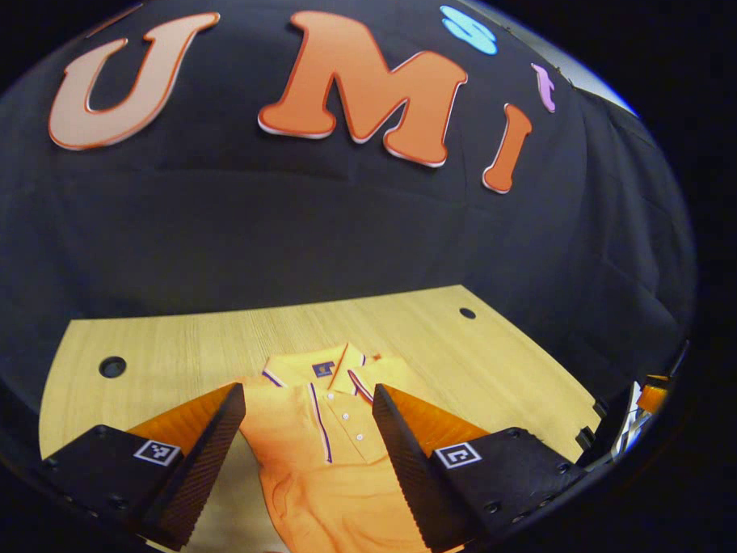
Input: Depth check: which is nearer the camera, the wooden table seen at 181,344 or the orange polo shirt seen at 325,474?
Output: The orange polo shirt is closer.
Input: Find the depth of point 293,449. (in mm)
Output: About 266 millimeters from the camera.
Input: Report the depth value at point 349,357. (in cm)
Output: 46 centimeters.
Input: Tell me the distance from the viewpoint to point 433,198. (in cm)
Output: 59 centimeters, roughly.
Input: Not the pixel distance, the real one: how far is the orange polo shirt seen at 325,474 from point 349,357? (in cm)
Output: Around 25 centimeters.
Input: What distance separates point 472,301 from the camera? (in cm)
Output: Roughly 83 centimeters.
